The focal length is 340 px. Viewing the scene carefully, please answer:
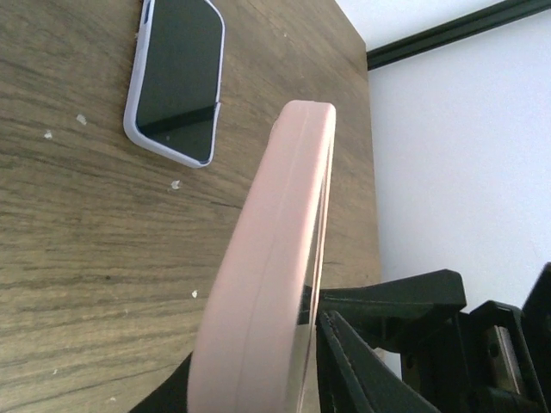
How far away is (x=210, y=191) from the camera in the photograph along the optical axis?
0.29m

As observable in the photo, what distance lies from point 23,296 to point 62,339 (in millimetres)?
32

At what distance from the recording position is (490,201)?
1.908ft

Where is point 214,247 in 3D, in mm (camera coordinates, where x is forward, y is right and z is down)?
(286, -54, 32)

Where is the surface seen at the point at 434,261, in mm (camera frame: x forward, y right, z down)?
(618, 286, 97)

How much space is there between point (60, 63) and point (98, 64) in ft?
0.08

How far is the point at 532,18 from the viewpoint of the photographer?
23.09 inches

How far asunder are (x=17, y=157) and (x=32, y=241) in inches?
1.76

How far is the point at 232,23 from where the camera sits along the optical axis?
0.34m

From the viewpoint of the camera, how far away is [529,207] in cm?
54.9

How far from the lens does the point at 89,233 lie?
0.661 feet

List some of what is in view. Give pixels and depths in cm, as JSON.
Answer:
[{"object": "pale-cased phone", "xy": [176, 77], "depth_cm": 25.5}, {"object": "case", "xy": [275, 259], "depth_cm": 5.8}]

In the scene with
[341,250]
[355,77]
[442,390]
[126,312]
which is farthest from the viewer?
[355,77]

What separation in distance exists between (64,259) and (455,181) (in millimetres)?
624

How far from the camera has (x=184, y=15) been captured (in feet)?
0.88

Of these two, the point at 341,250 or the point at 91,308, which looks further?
the point at 341,250

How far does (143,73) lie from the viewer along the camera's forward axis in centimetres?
23.0

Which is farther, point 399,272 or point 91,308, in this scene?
point 399,272
